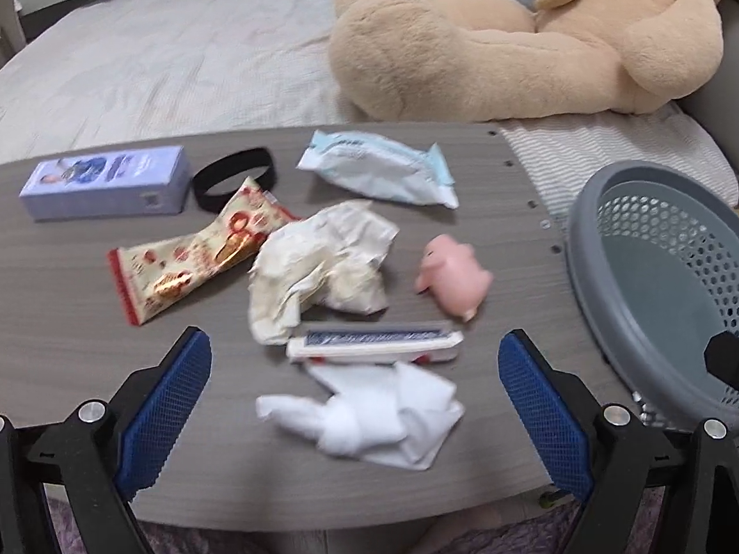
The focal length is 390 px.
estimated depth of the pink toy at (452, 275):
0.21m
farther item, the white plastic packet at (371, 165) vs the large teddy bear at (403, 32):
the large teddy bear
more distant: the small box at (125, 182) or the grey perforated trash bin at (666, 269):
the grey perforated trash bin
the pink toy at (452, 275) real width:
0.04m
